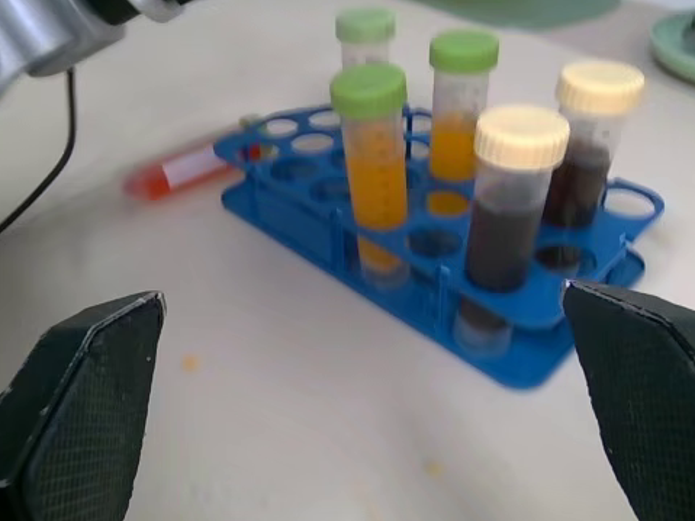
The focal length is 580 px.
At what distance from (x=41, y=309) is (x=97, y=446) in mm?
283

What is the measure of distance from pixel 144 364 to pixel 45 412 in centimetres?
2.8

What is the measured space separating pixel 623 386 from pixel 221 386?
21.6 cm

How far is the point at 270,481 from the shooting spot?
0.764 ft

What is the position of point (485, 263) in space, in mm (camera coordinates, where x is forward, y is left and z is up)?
(247, -58, -1)

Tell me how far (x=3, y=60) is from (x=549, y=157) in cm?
26.1

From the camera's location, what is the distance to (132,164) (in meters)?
0.44

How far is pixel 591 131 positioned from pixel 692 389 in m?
0.21

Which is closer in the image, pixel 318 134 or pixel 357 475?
pixel 357 475

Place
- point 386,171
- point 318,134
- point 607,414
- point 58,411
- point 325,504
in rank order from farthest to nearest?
point 318,134
point 386,171
point 325,504
point 607,414
point 58,411

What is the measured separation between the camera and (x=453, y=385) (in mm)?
271

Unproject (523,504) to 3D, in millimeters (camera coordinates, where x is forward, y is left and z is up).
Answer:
(224, -68, -94)

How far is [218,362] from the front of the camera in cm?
28.3

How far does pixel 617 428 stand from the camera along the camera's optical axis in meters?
0.09

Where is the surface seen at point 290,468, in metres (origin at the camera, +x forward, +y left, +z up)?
(0.238, 0.024, -0.086)

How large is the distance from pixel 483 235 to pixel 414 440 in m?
0.09

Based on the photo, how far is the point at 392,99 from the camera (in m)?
0.25

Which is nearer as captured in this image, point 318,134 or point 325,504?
point 325,504

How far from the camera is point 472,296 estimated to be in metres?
0.25

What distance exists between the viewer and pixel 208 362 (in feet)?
0.93

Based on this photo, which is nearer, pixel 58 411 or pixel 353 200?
pixel 58 411

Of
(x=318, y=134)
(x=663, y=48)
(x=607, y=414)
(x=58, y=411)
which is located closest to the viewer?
(x=58, y=411)

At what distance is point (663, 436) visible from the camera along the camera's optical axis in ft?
0.24
